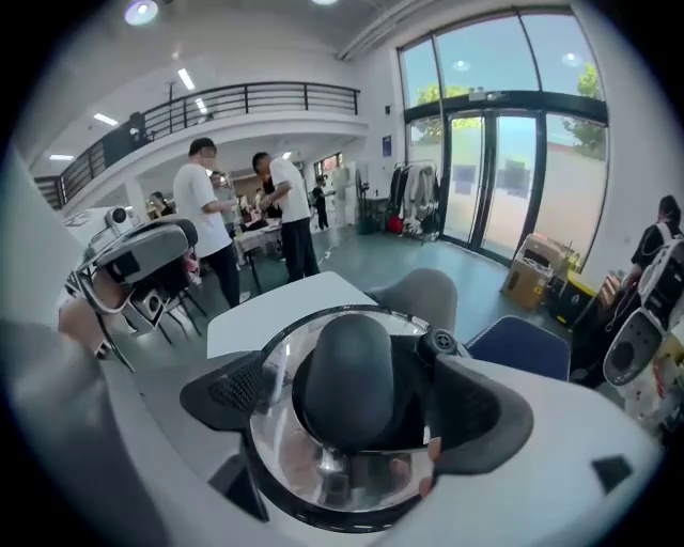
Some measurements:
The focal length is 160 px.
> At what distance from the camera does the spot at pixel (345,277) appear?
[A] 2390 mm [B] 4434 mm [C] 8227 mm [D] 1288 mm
A
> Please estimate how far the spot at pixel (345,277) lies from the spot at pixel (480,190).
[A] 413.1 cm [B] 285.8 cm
B
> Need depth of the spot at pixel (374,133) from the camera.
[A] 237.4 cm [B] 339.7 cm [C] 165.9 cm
B
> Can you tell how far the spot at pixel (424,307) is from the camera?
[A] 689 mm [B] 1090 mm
A
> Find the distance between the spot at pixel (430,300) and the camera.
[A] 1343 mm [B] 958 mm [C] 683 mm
C
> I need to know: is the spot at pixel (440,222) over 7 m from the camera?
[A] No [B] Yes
A
